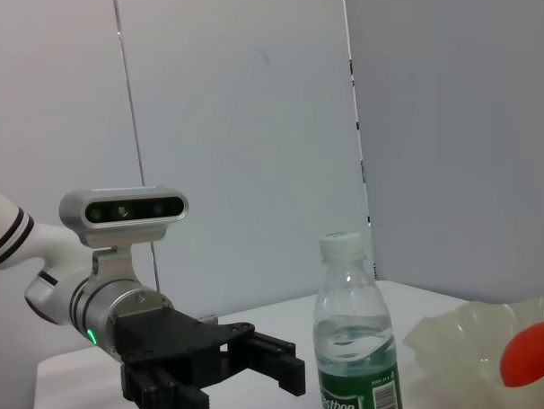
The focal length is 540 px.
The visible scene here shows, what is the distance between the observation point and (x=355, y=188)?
101.9 cm

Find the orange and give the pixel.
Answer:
[533, 355]

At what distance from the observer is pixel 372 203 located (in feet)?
3.349

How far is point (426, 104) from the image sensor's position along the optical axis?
0.853 metres

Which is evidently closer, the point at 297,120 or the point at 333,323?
the point at 333,323

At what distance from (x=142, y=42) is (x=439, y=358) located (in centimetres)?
63.1

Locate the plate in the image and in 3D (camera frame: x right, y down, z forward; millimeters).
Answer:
(473,347), at (206, 146, 557)

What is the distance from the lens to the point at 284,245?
964mm

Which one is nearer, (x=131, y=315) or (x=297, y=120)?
(x=131, y=315)

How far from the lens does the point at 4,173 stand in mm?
783

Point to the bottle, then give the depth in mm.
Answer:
[354, 342], 381 mm

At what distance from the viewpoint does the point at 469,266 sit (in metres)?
0.824

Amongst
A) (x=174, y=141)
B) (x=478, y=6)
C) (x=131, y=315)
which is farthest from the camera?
(x=174, y=141)

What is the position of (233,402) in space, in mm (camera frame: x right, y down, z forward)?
(-39, 202, 559)

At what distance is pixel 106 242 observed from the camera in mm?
391

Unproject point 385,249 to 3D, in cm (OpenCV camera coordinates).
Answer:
(21.1, 8.3, 100.6)

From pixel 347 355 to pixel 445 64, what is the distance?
1.857 feet

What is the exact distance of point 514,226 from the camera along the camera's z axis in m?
0.742

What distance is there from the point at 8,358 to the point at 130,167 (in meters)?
0.323

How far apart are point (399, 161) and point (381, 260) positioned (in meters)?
0.201
